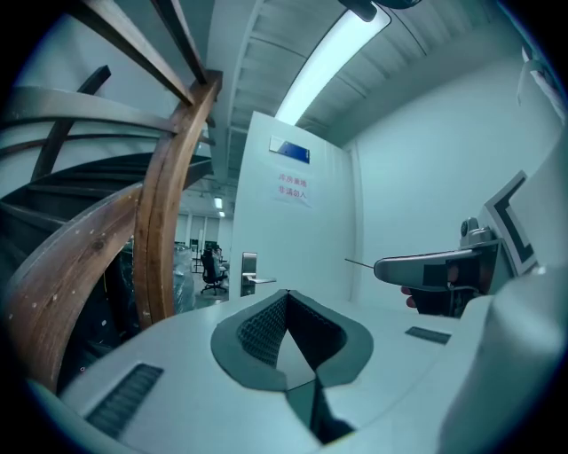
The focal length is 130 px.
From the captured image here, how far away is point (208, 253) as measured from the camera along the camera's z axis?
286.2 centimetres

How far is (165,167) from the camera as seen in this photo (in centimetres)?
44.0

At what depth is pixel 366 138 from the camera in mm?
861

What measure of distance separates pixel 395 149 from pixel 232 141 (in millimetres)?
1819

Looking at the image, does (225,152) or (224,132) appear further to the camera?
(225,152)

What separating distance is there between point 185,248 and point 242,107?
1.51m

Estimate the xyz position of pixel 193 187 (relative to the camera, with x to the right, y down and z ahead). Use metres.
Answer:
(-2.254, -0.940, 2.839)

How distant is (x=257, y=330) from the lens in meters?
0.07

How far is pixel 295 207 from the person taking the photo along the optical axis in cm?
73.2

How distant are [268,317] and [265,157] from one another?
0.75 meters

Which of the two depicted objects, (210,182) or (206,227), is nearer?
(210,182)

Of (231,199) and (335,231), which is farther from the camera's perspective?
(231,199)

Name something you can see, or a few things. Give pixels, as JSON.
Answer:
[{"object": "long ceiling light", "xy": [330, 58]}, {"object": "key", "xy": [360, 262]}]

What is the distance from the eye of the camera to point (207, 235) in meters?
3.53

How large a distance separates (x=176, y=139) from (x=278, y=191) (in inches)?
22.52

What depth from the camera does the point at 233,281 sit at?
0.57 meters

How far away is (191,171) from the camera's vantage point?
1017 mm

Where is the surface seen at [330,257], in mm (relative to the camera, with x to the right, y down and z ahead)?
(288, 203, 816)
